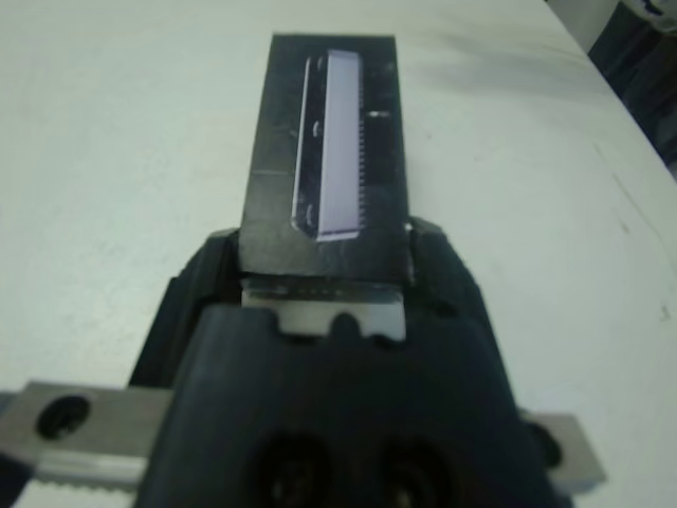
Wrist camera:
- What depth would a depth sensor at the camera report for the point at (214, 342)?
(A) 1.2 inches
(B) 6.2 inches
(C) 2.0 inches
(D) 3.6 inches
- (C)
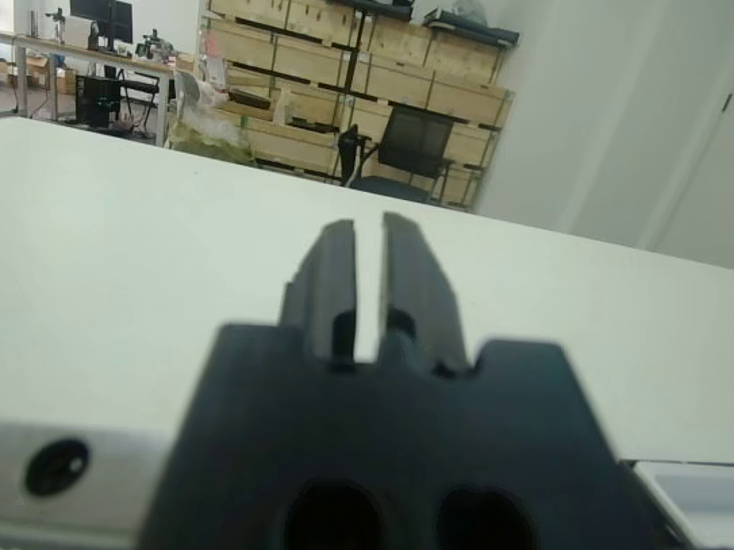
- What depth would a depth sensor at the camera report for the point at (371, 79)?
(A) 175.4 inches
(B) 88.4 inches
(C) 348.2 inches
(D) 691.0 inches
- (B)
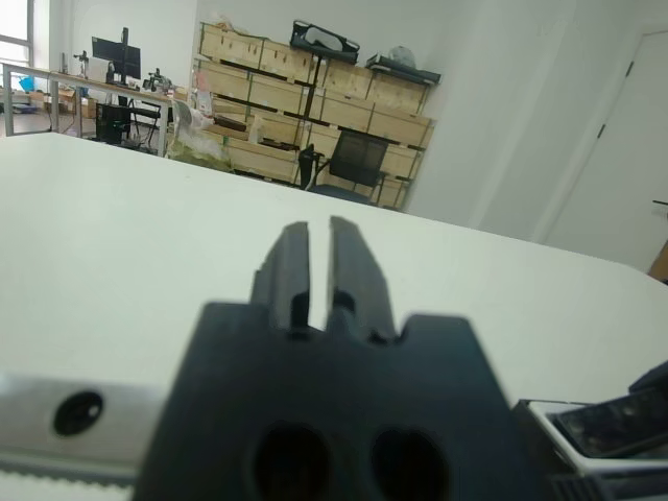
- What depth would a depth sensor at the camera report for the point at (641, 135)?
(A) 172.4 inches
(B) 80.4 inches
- (B)
